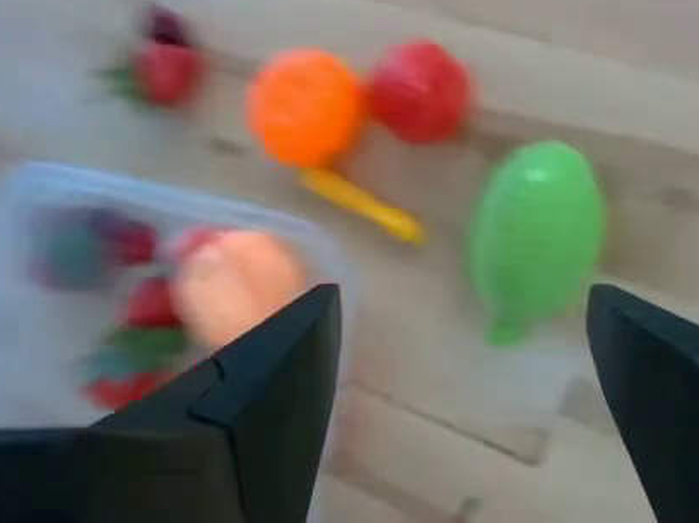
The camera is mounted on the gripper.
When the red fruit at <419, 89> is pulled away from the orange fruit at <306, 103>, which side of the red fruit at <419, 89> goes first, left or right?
right
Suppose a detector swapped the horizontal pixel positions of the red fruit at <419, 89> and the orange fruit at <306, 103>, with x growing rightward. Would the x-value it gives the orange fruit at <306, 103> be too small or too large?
too large
